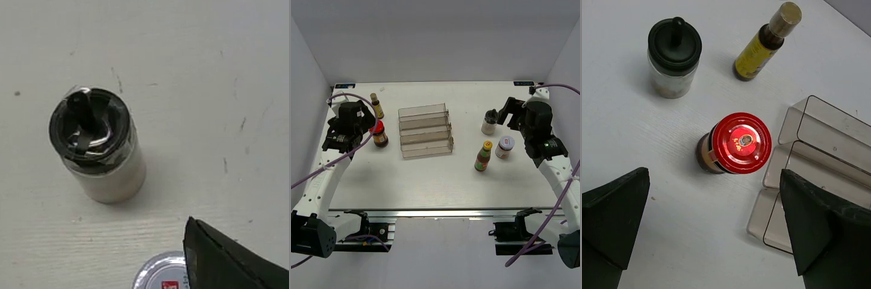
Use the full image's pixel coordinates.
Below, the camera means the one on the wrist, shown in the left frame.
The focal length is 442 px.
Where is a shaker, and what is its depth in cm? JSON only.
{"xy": [101, 145], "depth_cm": 31.5}
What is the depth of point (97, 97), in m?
0.325
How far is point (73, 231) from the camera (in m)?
0.415
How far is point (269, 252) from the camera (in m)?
0.371
